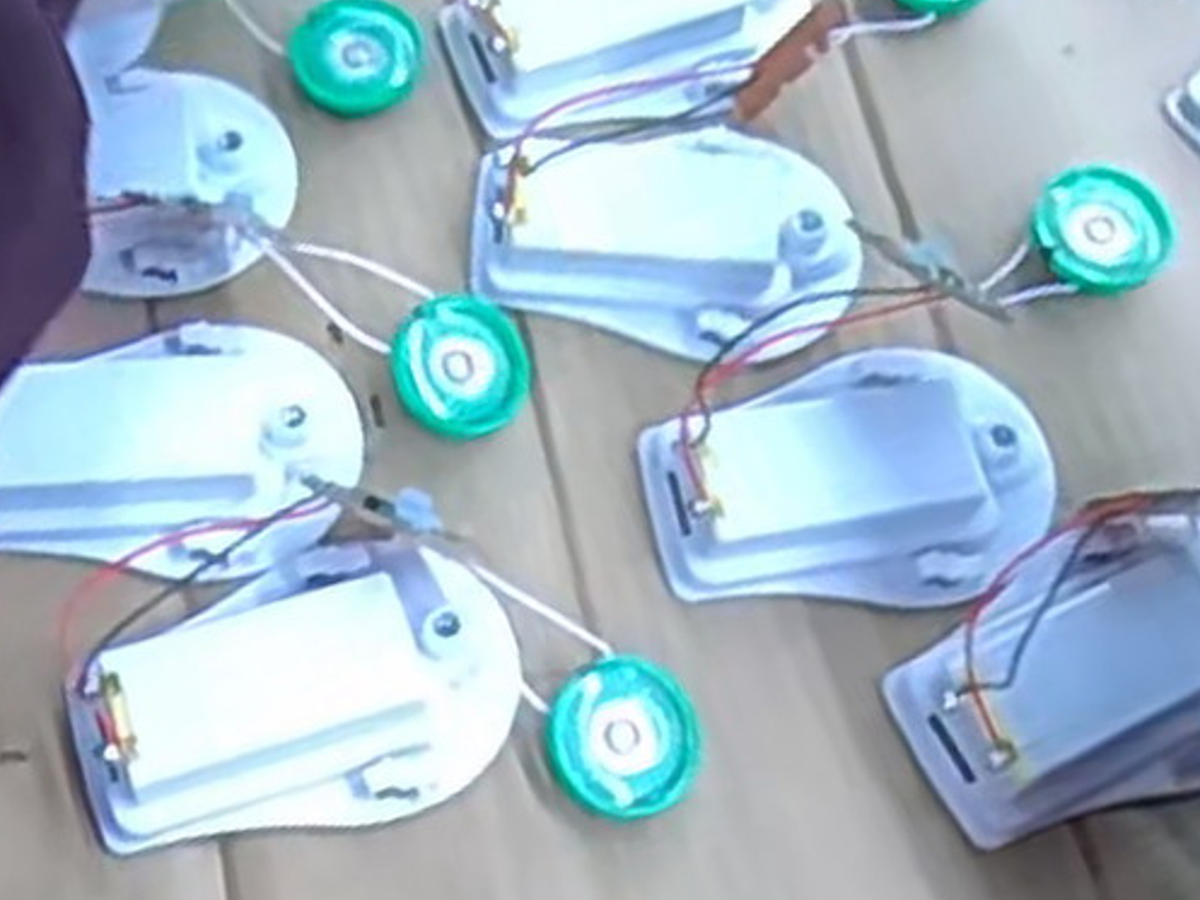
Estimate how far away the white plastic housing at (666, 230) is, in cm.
38.5
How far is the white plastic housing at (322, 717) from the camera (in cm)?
33.6
